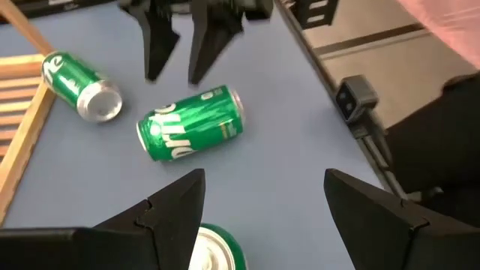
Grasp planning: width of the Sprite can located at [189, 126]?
~6.3 cm
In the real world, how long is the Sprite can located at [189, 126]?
~12.3 cm
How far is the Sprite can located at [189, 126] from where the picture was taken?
~27.6 cm
